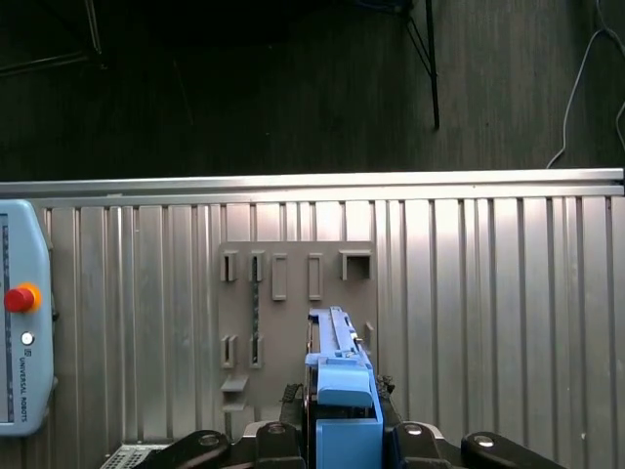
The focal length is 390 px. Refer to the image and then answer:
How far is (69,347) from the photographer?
0.514 metres

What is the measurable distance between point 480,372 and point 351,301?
200mm

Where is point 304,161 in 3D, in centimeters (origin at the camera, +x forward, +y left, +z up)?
(132.4, 2.9, 26.4)

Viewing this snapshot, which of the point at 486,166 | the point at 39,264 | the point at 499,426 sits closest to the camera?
the point at 39,264

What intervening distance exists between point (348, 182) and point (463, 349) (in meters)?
0.271

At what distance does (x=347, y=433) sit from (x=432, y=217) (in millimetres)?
435

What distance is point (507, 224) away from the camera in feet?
1.687

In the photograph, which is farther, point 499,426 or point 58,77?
point 58,77

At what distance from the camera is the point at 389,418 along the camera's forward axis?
0.126 metres

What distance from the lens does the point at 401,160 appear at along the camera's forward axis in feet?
4.310

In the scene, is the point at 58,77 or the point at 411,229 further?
the point at 58,77

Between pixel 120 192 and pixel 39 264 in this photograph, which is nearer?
pixel 39 264

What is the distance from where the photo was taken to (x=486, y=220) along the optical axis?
514 millimetres

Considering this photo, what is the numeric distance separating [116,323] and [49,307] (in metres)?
0.081

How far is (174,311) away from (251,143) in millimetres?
921

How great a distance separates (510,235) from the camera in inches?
20.24

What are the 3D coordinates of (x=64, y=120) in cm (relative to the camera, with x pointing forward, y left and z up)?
(134.3, 87.0, 41.5)

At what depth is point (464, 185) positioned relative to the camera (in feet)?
1.691

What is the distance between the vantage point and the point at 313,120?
4.343 feet

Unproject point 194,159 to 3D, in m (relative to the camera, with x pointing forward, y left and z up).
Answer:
(1.336, 0.408, 0.274)

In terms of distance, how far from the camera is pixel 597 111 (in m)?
1.313

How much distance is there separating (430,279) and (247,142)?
0.981 meters

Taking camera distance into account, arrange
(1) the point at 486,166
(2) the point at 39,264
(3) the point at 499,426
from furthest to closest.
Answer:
1. (1) the point at 486,166
2. (3) the point at 499,426
3. (2) the point at 39,264
